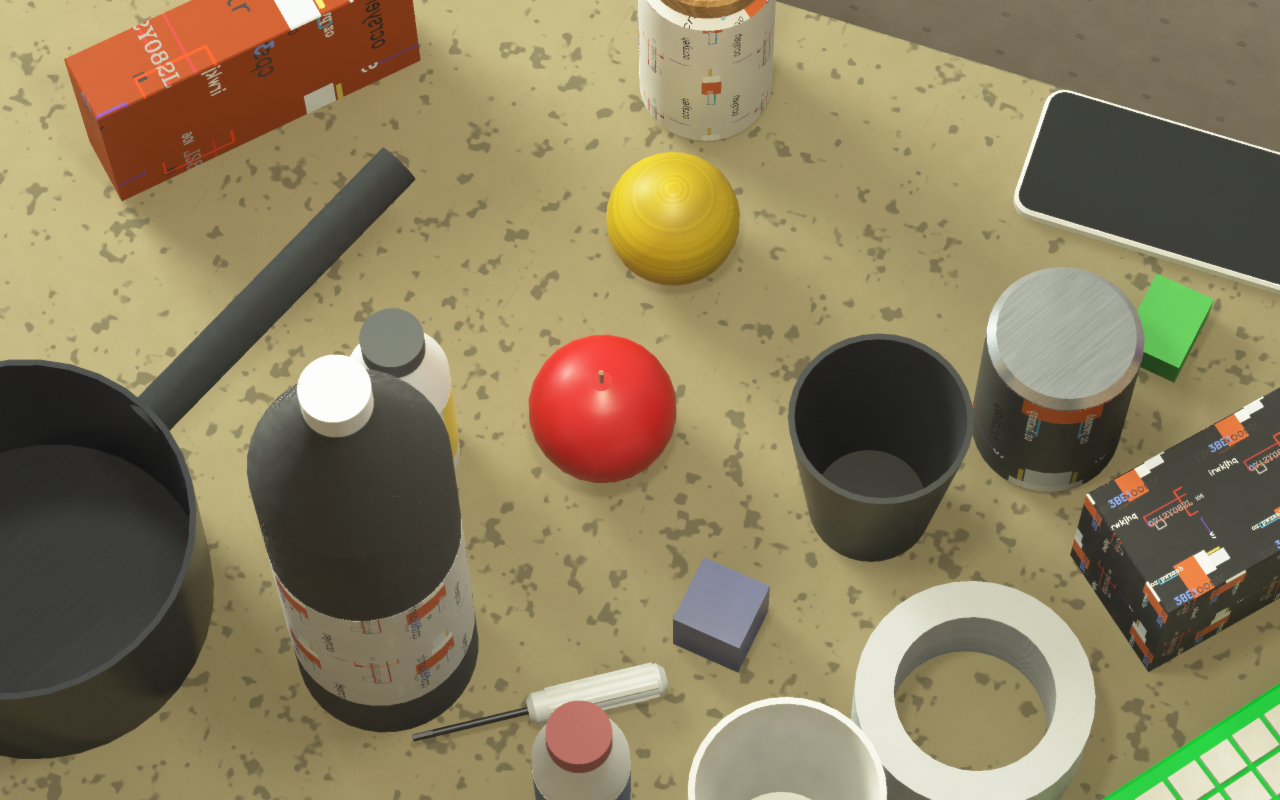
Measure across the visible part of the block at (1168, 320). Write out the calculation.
Actual size ≈ 4.6 cm
Edge pixels: (1145, 368), (1185, 287)
Size in pixels = √((1185 - 1145)² + (368 - 287)²) = 90 px
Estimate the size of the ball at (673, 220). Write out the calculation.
Actual size ≈ 6.6 cm
Edge pixels: (673, 152), (673, 285)
Size in pixels = 285 - 152 = 133 px
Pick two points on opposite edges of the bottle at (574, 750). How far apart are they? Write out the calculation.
Actual size ≈ 4.4 cm
Edge pixels: (532, 750), (629, 750)
Size in pixels = 629 - 532 = 97 px
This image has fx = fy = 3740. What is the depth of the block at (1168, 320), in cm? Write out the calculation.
Distance from the camera = focal length · actual size / size in pixels = 3740 · 4.6 / 90 = 191.2 cm
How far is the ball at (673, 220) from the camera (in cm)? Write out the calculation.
Distance from the camera = focal length · actual size / size in pixels = 3740 · 6.6 / 133 = 185.6 cm
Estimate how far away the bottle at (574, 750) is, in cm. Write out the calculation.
Distance from the camera = focal length · actual size / size in pixels = 3740 · 4.4 / 97 = 169.6 cm
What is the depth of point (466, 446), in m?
1.851
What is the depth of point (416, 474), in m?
1.572
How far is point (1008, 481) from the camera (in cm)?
183.7
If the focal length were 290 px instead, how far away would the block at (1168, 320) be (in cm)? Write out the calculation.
Distance from the camera = focal length · actual size / size in pixels = 290 · 4.6 / 90 = 14.8 cm
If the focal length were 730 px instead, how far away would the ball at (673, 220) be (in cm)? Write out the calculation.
Distance from the camera = focal length · actual size / size in pixels = 730 · 6.6 / 133 = 36.2 cm
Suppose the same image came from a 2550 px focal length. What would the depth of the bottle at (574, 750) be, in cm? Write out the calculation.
Distance from the camera = focal length · actual size / size in pixels = 2550 · 4.4 / 97 = 115.7 cm
